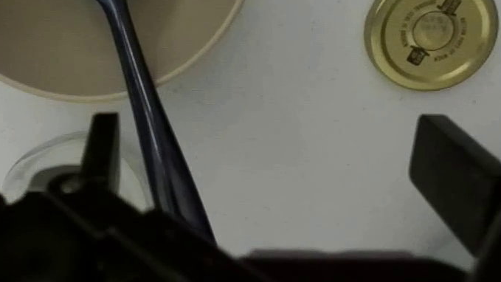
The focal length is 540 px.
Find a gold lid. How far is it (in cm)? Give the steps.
Pixel: (432, 23)
Edge pixels: (365, 29), (496, 29)
Apparent span = 496 - 365 = 131 px
True span ≈ 6.8 cm
Distance = focal length * true span / apparent span = 540 * 6.8 / 131 = 28.0 cm
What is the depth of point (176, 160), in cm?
21.4
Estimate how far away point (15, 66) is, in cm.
24.5
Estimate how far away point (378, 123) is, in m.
0.312
